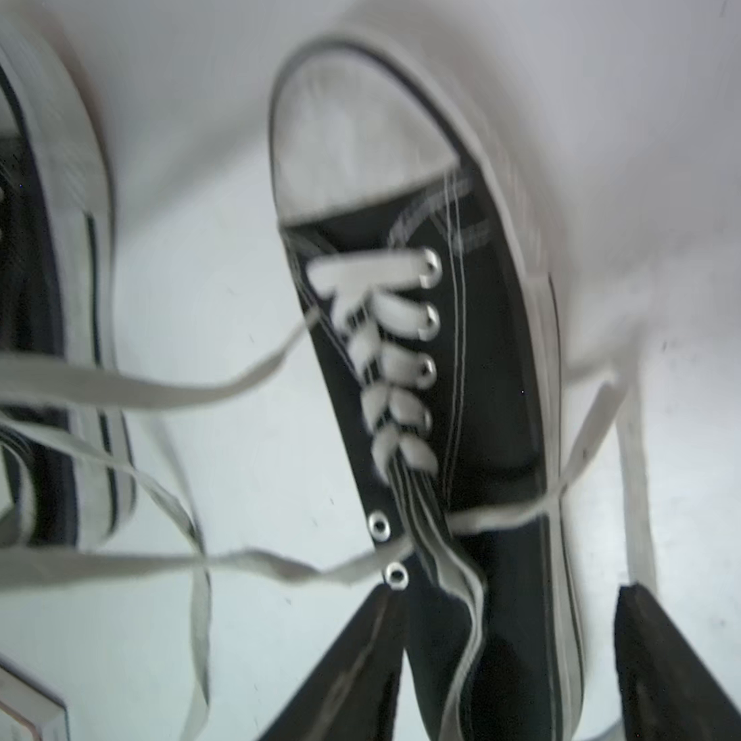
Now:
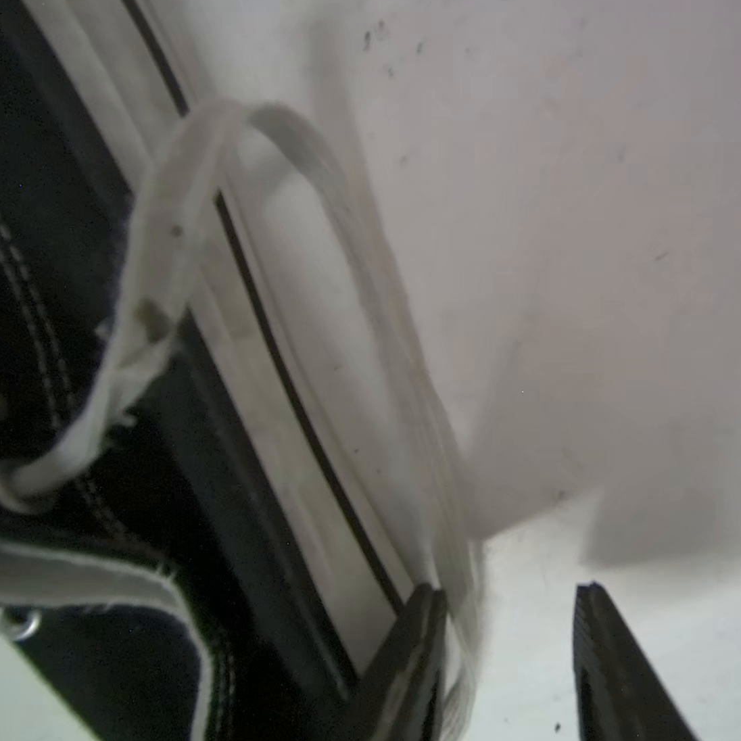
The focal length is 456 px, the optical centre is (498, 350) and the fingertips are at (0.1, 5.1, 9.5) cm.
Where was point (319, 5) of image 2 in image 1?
[640, 317]
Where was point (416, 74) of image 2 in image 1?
[687, 367]
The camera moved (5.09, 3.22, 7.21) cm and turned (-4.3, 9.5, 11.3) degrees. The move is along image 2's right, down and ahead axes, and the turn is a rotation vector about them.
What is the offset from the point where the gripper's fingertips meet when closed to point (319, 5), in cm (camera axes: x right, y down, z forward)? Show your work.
Match in image 1: (640, 317)
Lens distortion: small
Without the rotation = (640, 317) rotated by (4.3, -9.5, -11.3) degrees = (550, 265)
Disparity in y = 265 - 5 = 260 px
Pixels from centre = 265 - 350 = -85 px
Depth = (focal length * move down - pixels from centre * move ahead) / disparity = (456 * 3.22 - (-85) * 7.21) / 260 = (1468.32 - (-612.85)) / 260 = 2081.17 / 260 = 8.0 cm
Right of the camera ≈ -3.2 cm
Down from the camera ≈ -5.7 cm
Offset = (right, down, depth) - fingertips = (-3.2, -5.7, 8.0) - (0.1, 5.1, 9.5) = (-3.3, -10.8, -1.5) cm
Between the fingers? no
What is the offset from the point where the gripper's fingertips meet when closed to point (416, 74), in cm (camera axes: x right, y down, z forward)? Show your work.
Match in image 1: (687, 367)
Lens distortion: small, but non-square pixels can throw off triangulation
Estimated depth ≈ 8.5 cm
Right of the camera ≈ -1.6 cm
Down from the camera ≈ -4.8 cm
Offset = (right, down, depth) - fingertips = (-1.6, -4.8, 8.5) - (0.1, 5.1, 9.5) = (-1.7, -9.9, -1.0) cm
Between the fingers? no
